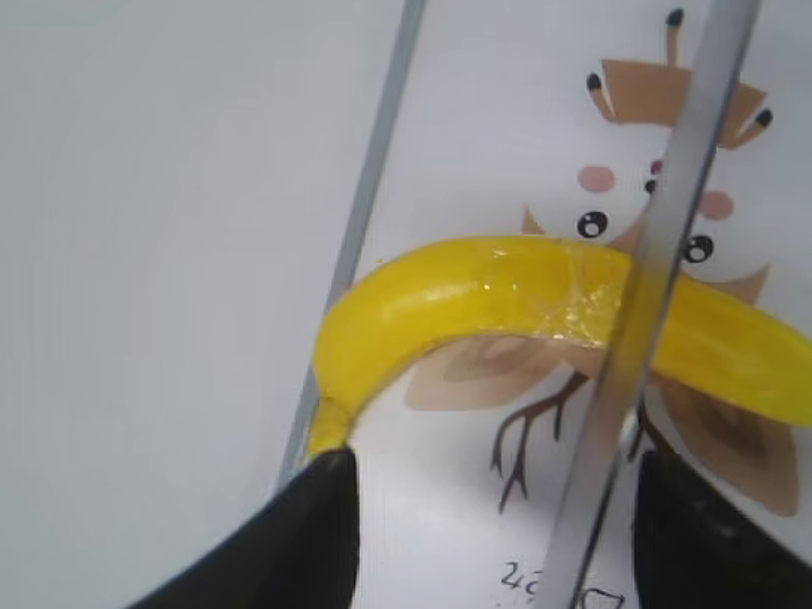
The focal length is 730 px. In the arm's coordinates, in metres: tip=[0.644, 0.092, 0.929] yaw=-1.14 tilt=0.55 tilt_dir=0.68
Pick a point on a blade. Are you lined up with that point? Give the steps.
Blade: pixel (657, 230)
Going straight down, the gripper lands at: (549, 472)
Offset right in the image ≈ 0.039 m
Offset up in the image ≈ 0.085 m
Image right, in the arm's axes = (cos(yaw), sin(yaw)) = (cos(-1.14), sin(-1.14)) = (0.418, -0.909)
Image up, in the arm's axes = (-sin(yaw), cos(yaw)) = (0.909, 0.418)
Move = offset right × image right + offset up × image up = 0.039 × (0.418, -0.909) + 0.085 × (0.909, 0.418) = (0.094, 0.000) m
Target = tip + move = (0.644, 0.092) + (0.094, 0.000) = (0.738, 0.092) m
Distance to move = √(0.094² + 0.000²) = 0.094 m
Lined up (within 0.02 m)? 0.094 ≥ 0.02, so no
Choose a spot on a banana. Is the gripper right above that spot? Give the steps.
Banana: pixel (493, 290)
Going straight down, the gripper lands at: (549, 472)
Offset right in the image ≈ -0.016 m
Offset up in the image ≈ 0.059 m
Image right, in the arm's axes = (cos(yaw), sin(yaw)) = (cos(-1.14), sin(-1.14)) = (0.418, -0.909)
Image up, in the arm's axes = (-sin(yaw), cos(yaw)) = (0.909, 0.418)
Move = offset right × image right + offset up × image up = -0.016 × (0.418, -0.909) + 0.059 × (0.909, 0.418) = (0.047, 0.039) m
Target = tip + move = (0.644, 0.092) + (0.047, 0.039) = (0.691, 0.131) m
Distance to move = √(0.047² + 0.039²) = 0.061 m
Lined up (within 0.02 m)? 0.061 ≥ 0.02, so no
